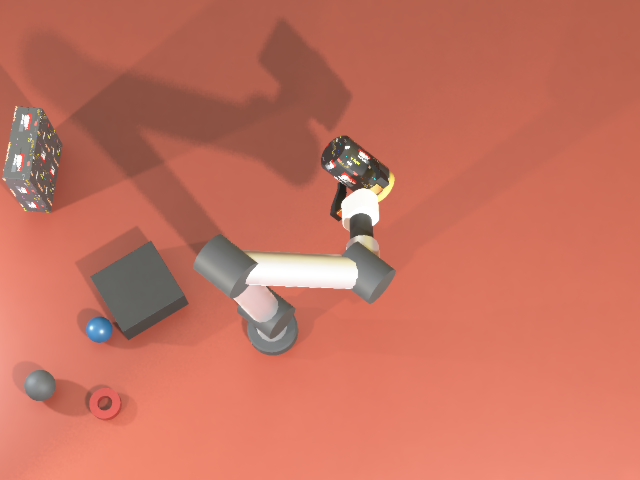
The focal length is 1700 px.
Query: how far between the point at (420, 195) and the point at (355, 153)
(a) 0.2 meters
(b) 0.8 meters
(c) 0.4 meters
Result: (c) 0.4 meters
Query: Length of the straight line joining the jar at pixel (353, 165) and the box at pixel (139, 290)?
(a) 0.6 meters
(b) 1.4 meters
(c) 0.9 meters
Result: (a) 0.6 meters
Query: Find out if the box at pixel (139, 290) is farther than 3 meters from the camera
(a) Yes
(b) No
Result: (a) Yes
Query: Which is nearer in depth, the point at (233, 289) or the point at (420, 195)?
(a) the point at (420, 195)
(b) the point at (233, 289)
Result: (b) the point at (233, 289)
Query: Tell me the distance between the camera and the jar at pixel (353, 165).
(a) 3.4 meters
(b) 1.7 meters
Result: (a) 3.4 meters
